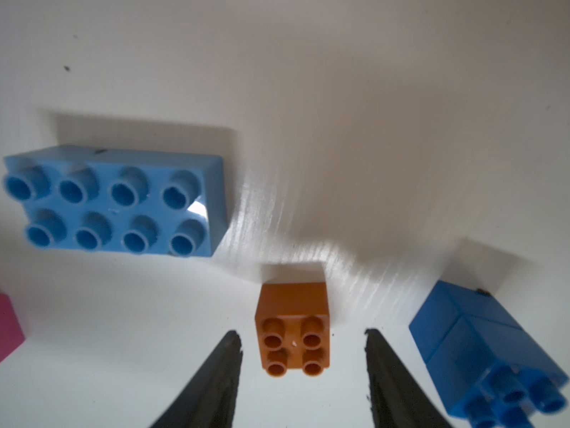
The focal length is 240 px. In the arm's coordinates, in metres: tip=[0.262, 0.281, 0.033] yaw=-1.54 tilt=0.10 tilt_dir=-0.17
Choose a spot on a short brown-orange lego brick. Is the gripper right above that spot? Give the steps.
Short brown-orange lego brick: at (293, 329)
Spot straight below the gripper: (298, 333)
Error right in the image ≈ -0.002 m
Error up in the image ≈ -0.001 m
Image right, in the arm's axes = (cos(yaw), sin(yaw)) = (cos(-1.54), sin(-1.54)) = (0.031, -1.000)
Image up, in the arm's axes = (-sin(yaw), cos(yaw)) = (1.000, 0.031)
Move = error right × image right + error up × image up = -0.002 × (0.031, -1.000) + (-0.001) × (1.000, 0.031) = (-0.001, 0.002) m
New position = tip + move = (0.262, 0.281) + (-0.001, 0.002) = (0.261, 0.283) m
Length of the move = √((-0.001)² + 0.002²) = 0.002 m
Lined up (within 0.02 m)? 0.002 < 0.02, so yes
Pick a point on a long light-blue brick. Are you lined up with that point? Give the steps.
Long light-blue brick: at (115, 203)
Spot straight below the gripper: (298, 333)
Error right in the image ≈ -0.061 m
Error up in the image ≈ 0.054 m
Image right, in the arm's axes = (cos(yaw), sin(yaw)) = (cos(-1.54), sin(-1.54)) = (0.031, -1.000)
Image up, in the arm's axes = (-sin(yaw), cos(yaw)) = (1.000, 0.031)
Move = error right × image right + error up × image up = -0.061 × (0.031, -1.000) + 0.054 × (1.000, 0.031) = (0.052, 0.063) m
New position = tip + move = (0.262, 0.281) + (0.052, 0.063) = (0.314, 0.344) m
Length of the move = √(0.052² + 0.063²) = 0.082 m
Lined up (within 0.02 m)? 0.082 ≥ 0.02, so no
